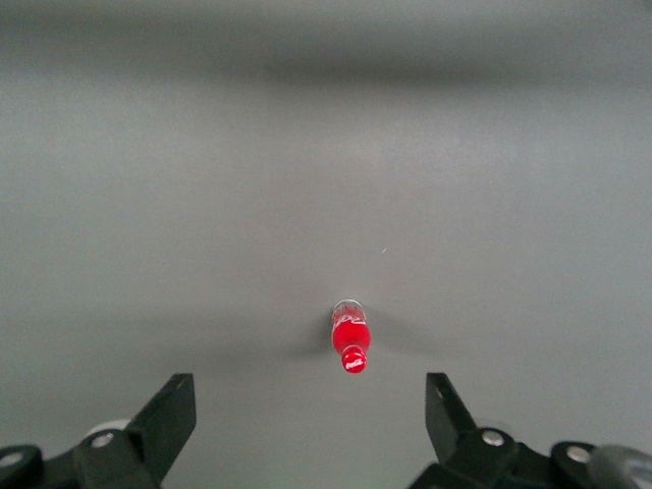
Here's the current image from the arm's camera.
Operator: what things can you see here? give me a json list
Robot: ["small red bottle", "black gripper fingers", "grey surface"]
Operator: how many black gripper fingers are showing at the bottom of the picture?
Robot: two of them
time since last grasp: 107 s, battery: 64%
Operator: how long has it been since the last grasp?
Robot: 107 seconds
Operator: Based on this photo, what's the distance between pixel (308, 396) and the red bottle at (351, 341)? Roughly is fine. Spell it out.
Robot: seven inches
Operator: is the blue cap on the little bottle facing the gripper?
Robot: the cap is red, not blue
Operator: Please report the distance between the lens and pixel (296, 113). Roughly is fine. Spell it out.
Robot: twenty-four inches
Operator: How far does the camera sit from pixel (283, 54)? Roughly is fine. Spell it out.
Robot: twenty-three inches
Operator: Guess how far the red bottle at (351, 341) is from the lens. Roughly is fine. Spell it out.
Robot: twenty-one inches
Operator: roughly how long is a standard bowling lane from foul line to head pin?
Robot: it's about 60 feet, or a bit over 18 metres.
